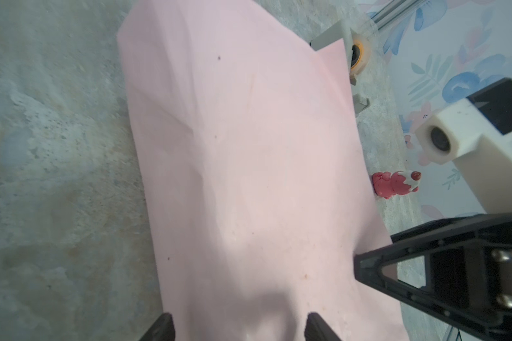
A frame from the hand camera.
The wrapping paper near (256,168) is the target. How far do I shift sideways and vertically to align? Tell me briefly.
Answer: 0.2 inches right and 2.2 inches up, roughly.
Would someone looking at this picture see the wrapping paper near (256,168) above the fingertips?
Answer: Yes.
